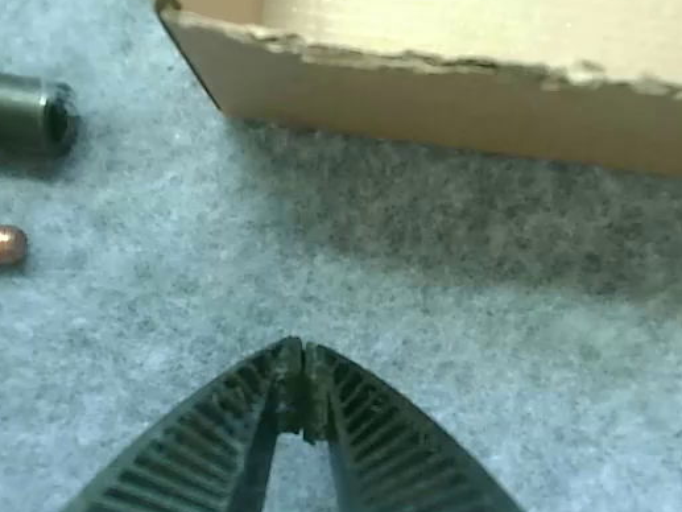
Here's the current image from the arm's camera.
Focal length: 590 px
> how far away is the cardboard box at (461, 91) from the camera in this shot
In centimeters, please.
About 11 cm
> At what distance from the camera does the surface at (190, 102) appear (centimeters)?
About 15 cm
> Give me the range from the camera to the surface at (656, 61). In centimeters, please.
About 15 cm
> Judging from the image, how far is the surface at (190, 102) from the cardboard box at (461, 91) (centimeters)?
About 7 cm
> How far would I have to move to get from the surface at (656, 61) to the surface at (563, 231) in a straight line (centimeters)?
About 5 cm
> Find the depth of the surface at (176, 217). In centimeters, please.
About 14 cm
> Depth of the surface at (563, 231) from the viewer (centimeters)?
About 14 cm
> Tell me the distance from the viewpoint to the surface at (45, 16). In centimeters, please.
About 15 cm
